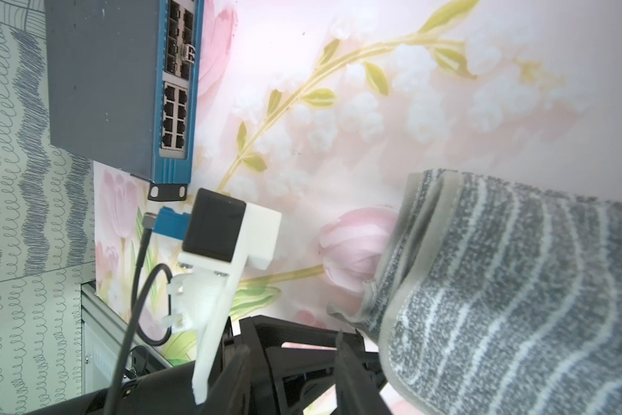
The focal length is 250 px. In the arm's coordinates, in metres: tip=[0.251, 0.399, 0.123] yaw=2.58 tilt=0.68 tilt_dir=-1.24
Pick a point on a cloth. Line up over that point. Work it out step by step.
Cloth: at (514, 293)
Going straight down, the gripper lands at: (368, 285)
Error right in the picture ≈ 0.079 m
Error up in the picture ≈ 0.015 m (measured in the arm's xy plane; from this camera angle, the point appears below the landing spot)
Picture right, in the arm's axes = (cos(yaw), sin(yaw)) = (cos(2.58), sin(2.58)) = (-0.846, 0.533)
Picture up, in the arm's axes = (-sin(yaw), cos(yaw)) = (-0.533, -0.846)
Move = error right × picture right + error up × picture up = 0.079 × (-0.846, 0.533) + 0.015 × (-0.533, -0.846) = (-0.075, 0.029) m
New position = tip + move = (0.251, 0.399) + (-0.075, 0.029) = (0.176, 0.428) m
Length of the move = √((-0.075)² + 0.029²) = 0.080 m
Lined up before moving (within 0.02 m)? 0.080 ≥ 0.02, so no
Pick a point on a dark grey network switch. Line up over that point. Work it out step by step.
Dark grey network switch: at (107, 85)
Going straight down, the gripper lands at: (368, 285)
Error right in the picture ≈ -0.277 m
Error up in the picture ≈ 0.178 m
Picture right, in the arm's axes = (cos(yaw), sin(yaw)) = (cos(2.58), sin(2.58)) = (-0.846, 0.533)
Picture up, in the arm's axes = (-sin(yaw), cos(yaw)) = (-0.533, -0.846)
Move = error right × picture right + error up × picture up = -0.277 × (-0.846, 0.533) + 0.178 × (-0.533, -0.846) = (0.139, -0.298) m
New position = tip + move = (0.251, 0.399) + (0.139, -0.298) = (0.390, 0.101) m
Length of the move = √(0.139² + (-0.298)²) = 0.329 m
Lined up before moving (within 0.02 m)? 0.329 ≥ 0.02, so no
